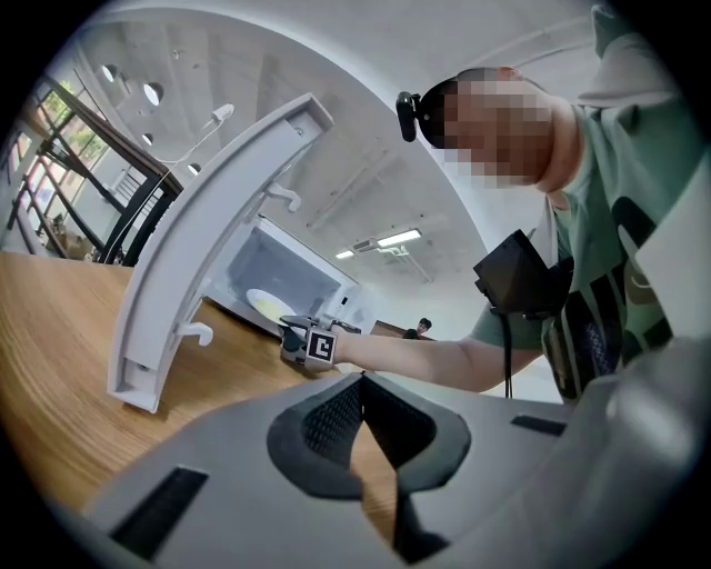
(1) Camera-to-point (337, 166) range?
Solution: approx. 271 centimeters
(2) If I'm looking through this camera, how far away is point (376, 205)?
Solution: approx. 314 centimeters
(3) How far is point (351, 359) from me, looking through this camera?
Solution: approx. 33 centimeters
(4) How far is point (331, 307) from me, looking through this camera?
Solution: approx. 46 centimeters
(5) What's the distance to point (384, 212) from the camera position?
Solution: approx. 321 centimeters
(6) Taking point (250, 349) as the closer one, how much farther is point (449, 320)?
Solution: approx. 277 centimeters
